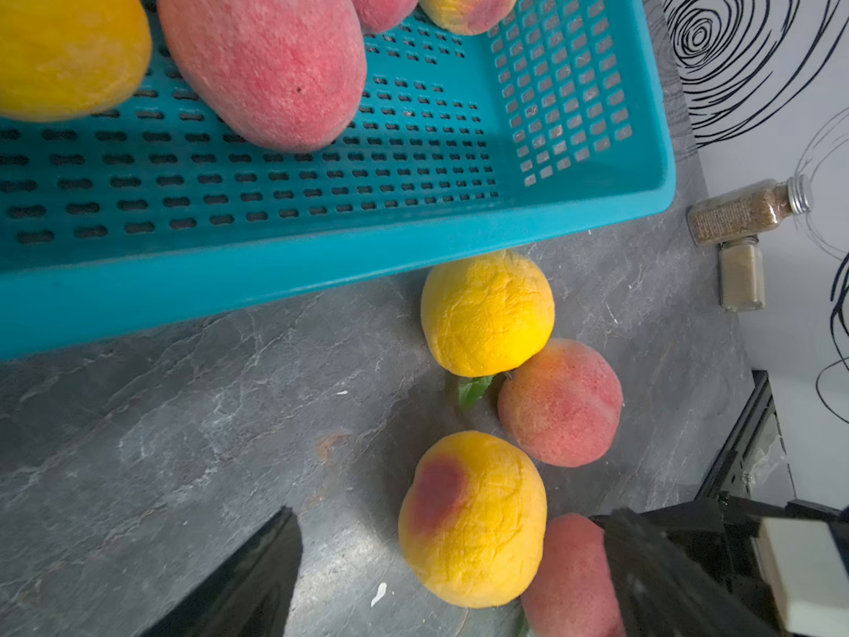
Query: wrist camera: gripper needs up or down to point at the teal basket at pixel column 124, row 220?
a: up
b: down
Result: a
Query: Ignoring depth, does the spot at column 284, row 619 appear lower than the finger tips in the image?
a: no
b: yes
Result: b
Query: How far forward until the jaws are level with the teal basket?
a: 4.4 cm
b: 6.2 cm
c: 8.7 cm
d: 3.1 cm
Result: c
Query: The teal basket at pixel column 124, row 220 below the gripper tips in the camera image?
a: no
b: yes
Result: a
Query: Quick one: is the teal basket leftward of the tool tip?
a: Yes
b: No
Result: a
